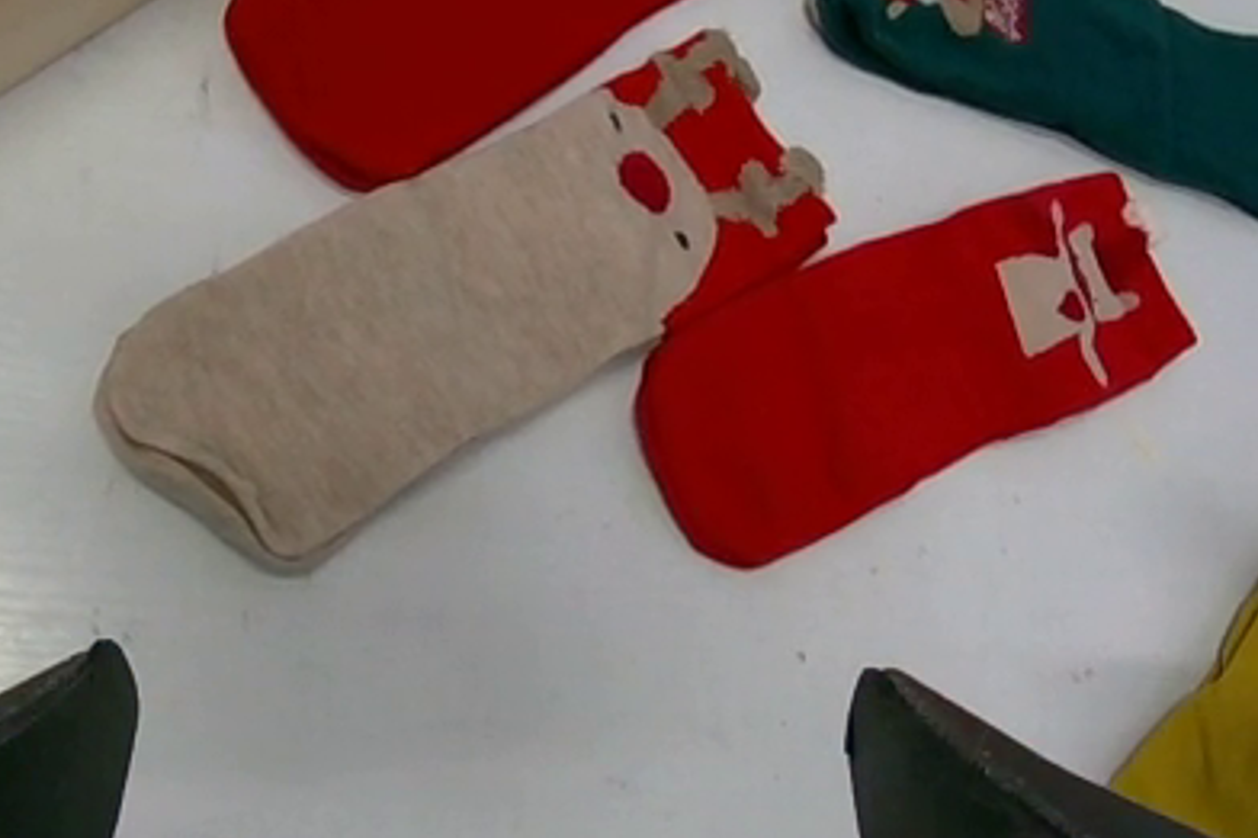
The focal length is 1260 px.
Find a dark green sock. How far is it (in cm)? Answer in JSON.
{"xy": [970, 11], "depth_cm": 47.5}
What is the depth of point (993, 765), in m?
0.109
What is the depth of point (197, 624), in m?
0.332
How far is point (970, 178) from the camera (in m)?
0.475
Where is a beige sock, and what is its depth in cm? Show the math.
Location: (300, 386)
Opposite edges: (390, 187), (531, 413)
Span in the image = √((531 − 390)² + (413 − 187)²) = 266 px
Real span ≈ 7.7 cm
Depth = focal length × real span ÷ span in the image = 1260 × 7.7 ÷ 266 = 36.5 cm
